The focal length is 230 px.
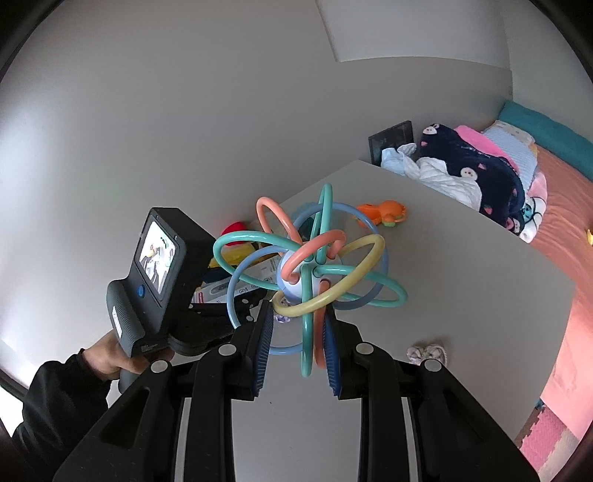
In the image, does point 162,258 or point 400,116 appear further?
point 400,116

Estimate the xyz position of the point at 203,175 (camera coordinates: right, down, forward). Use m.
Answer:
(-0.139, -0.113, 0.309)

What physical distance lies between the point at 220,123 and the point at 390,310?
1.072 ft

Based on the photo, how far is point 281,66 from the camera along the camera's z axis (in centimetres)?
26.7

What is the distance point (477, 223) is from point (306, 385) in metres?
0.31

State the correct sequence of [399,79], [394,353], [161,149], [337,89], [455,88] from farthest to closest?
1. [455,88]
2. [399,79]
3. [337,89]
4. [161,149]
5. [394,353]

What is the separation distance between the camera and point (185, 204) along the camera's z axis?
317mm

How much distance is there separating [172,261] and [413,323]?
0.22 meters

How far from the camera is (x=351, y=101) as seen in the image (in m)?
0.36

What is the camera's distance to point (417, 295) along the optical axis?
22.1cm

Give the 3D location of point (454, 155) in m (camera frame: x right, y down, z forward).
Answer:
(0.363, -0.217, 0.397)

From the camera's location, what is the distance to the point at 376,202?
13.36 inches

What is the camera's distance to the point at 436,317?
7.75 inches

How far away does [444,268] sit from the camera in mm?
229

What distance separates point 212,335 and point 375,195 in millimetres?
315

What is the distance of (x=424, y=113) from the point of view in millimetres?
481

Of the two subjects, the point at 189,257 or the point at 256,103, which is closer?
the point at 189,257

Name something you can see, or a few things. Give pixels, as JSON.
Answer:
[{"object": "ring toy", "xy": [310, 274]}]
